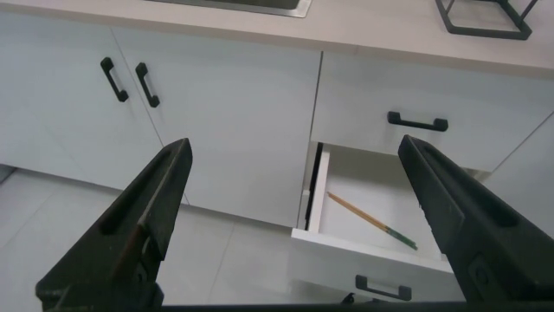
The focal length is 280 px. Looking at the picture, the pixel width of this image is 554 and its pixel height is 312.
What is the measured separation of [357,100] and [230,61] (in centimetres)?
23.6

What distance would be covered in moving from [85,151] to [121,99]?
1.198ft

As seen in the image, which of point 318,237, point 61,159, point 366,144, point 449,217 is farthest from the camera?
point 61,159

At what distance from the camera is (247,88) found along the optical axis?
546 mm

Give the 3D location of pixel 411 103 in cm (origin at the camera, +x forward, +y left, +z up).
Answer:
(48.8, -23.7, 9.1)

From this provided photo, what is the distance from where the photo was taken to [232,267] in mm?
986

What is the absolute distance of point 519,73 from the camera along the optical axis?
407 mm

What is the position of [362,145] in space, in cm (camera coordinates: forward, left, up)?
(58.9, -18.2, 2.3)

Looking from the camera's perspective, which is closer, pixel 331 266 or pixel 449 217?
pixel 449 217

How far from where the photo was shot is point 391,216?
70.3 centimetres

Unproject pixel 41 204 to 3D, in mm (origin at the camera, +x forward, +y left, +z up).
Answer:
(1113, 922, -194)

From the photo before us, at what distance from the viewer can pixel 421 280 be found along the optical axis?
49.1cm

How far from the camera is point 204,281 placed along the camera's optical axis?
95.8 centimetres

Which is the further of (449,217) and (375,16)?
(375,16)

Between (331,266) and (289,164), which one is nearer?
(331,266)

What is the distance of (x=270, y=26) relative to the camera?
45.6 cm

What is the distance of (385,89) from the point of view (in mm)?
479

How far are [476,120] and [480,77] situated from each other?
91 mm

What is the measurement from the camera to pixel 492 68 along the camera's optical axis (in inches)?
16.19

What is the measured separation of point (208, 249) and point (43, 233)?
2.029ft

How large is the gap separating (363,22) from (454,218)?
47.1 centimetres

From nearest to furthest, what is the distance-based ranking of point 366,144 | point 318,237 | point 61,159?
point 318,237, point 366,144, point 61,159

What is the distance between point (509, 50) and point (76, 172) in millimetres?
1216
